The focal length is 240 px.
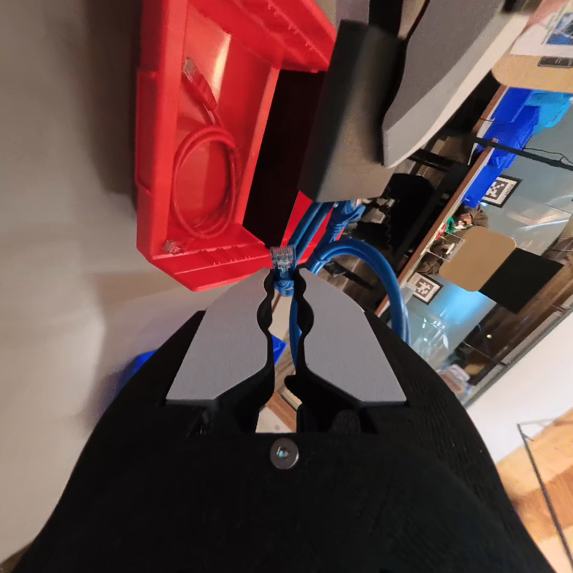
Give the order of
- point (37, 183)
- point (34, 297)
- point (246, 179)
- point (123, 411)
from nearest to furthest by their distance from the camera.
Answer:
point (123, 411) < point (37, 183) < point (34, 297) < point (246, 179)

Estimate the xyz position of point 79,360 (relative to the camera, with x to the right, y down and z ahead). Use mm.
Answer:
(-243, 86, 282)

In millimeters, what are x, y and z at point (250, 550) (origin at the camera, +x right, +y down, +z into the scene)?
(-6, 42, 38)

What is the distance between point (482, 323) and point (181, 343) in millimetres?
4243

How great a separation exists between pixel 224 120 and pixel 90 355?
0.314 metres

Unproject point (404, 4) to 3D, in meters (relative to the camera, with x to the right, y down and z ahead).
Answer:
(0.045, -0.108, 0.092)

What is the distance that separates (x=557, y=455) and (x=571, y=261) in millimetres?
2347

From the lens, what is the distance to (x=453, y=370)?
355.3cm

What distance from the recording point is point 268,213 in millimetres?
314

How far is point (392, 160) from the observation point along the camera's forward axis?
109 millimetres

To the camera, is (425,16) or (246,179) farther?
(246,179)

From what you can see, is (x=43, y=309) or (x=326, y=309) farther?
(x=43, y=309)

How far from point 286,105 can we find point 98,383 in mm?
420

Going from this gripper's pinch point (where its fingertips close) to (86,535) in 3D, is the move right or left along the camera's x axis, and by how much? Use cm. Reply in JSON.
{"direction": "left", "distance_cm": 3.2}

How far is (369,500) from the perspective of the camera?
0.044 meters

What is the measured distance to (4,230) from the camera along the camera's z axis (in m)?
0.177

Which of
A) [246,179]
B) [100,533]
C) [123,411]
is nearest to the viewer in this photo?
[100,533]

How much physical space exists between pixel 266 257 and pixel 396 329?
0.706 feet

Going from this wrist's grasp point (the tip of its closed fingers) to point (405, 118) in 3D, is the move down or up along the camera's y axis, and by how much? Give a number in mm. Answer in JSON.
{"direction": "up", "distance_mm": 55}

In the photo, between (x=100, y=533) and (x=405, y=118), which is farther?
(x=405, y=118)

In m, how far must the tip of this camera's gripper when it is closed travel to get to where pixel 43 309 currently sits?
0.243

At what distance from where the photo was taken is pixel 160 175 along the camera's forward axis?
18.9cm

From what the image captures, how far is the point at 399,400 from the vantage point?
0.064 meters

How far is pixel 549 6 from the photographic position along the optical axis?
0.078m

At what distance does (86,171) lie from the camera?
0.637ft

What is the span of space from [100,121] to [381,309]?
5.718 ft

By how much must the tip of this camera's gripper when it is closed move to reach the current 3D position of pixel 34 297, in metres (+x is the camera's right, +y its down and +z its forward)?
(-0.224, 0.017, 0.070)
